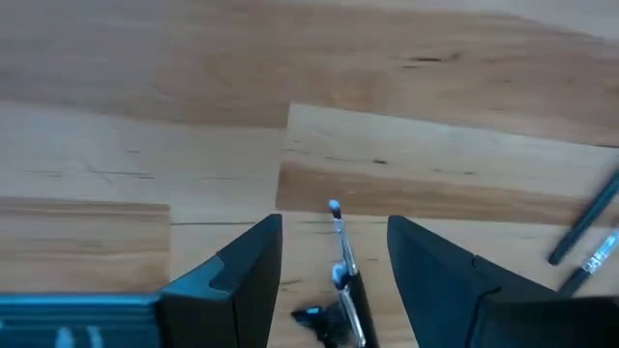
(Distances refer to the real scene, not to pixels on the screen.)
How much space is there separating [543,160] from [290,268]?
0.12 metres

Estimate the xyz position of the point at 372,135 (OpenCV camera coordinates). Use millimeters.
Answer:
(23, -16, 119)

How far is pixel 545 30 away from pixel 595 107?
0.05 meters

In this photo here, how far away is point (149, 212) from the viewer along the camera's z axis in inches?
4.52

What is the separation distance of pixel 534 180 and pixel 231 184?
13.6 cm

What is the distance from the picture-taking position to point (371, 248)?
14.3 cm

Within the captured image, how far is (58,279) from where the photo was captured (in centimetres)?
11.9

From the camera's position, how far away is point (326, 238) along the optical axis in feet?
0.44

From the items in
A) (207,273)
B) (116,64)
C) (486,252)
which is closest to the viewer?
(207,273)

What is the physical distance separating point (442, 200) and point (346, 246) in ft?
0.15

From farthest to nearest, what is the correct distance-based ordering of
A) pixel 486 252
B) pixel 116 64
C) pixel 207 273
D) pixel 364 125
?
pixel 486 252, pixel 364 125, pixel 116 64, pixel 207 273

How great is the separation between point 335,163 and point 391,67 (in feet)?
0.13

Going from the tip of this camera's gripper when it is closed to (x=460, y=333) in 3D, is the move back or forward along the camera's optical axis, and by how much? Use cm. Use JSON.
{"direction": "back", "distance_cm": 4.4}

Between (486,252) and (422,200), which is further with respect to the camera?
(486,252)

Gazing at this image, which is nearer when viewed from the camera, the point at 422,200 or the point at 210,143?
the point at 210,143

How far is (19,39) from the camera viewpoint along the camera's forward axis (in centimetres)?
8.6

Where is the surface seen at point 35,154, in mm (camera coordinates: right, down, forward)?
(-89, -7, 99)

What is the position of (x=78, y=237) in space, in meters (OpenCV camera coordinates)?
(-0.085, 0.022, 0.114)

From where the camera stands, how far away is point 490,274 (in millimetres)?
66

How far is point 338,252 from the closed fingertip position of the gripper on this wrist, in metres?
0.03

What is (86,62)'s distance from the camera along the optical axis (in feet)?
0.30

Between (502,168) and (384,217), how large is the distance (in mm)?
57

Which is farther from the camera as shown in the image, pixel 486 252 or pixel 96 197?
pixel 486 252

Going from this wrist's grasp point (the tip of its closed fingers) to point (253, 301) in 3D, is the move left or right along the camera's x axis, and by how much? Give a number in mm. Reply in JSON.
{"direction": "left", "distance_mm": 23}

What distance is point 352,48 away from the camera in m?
0.10

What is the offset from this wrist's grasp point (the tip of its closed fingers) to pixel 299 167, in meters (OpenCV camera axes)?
(-0.015, -0.023, 0.009)

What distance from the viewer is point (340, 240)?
5.40 inches
